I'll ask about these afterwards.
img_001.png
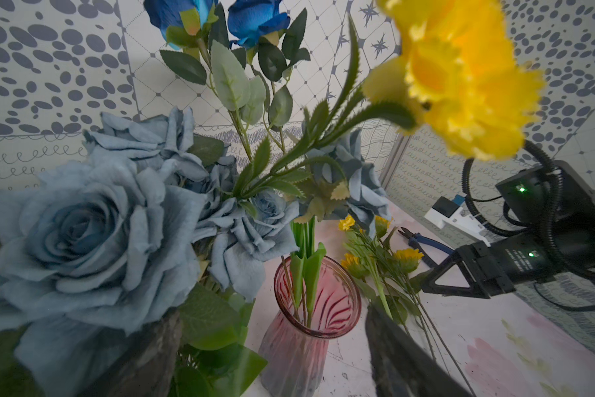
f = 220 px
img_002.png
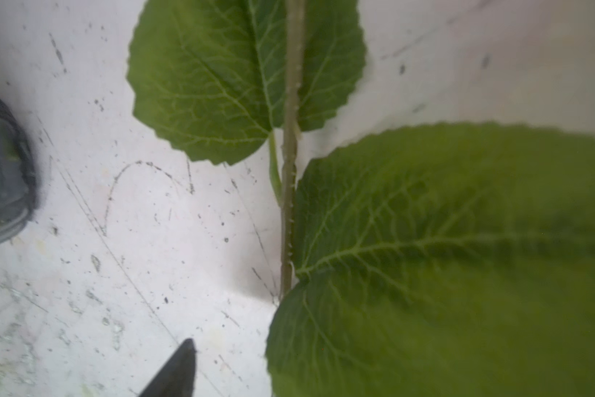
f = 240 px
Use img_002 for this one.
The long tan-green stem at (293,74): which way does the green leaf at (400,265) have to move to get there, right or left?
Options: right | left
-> left
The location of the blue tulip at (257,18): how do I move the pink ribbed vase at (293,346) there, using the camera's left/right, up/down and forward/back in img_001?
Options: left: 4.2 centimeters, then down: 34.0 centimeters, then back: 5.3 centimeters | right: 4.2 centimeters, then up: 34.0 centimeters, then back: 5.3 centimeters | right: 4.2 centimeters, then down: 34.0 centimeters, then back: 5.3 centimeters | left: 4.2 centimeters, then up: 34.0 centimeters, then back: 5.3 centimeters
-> left: 4.2 centimeters, then up: 34.0 centimeters, then back: 5.3 centimeters
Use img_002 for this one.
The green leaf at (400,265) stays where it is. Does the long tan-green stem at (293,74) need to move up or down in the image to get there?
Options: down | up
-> down
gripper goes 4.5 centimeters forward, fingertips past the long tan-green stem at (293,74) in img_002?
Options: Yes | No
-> Yes
